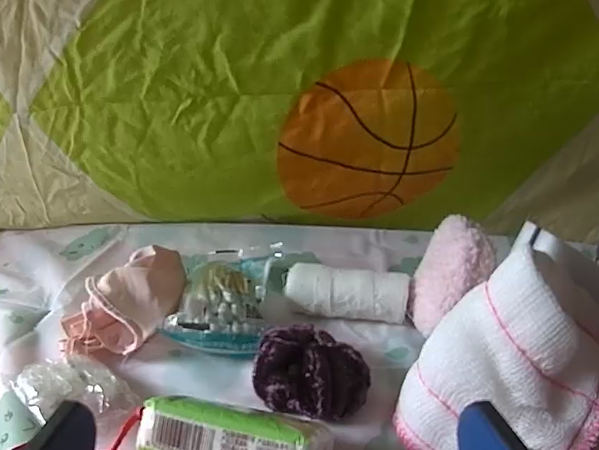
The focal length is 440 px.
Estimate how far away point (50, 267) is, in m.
0.367
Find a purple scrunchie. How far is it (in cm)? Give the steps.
Location: (305, 372)
Endpoints: (255, 361), (369, 382)
Apparent span = √((369 − 255)² + (382 − 361)²) = 116 px
True span ≈ 5.7 cm
Depth = focal length × true span / apparent span = 440 × 5.7 / 116 = 21.6 cm
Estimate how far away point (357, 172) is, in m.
0.346
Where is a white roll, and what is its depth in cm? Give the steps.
Location: (316, 291)
Endpoints: (285, 287), (408, 299)
Apparent span = √((408 − 285)² + (299 − 287)²) = 124 px
True span ≈ 7.9 cm
Depth = focal length × true span / apparent span = 440 × 7.9 / 124 = 28.0 cm
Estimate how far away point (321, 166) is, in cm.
34.3
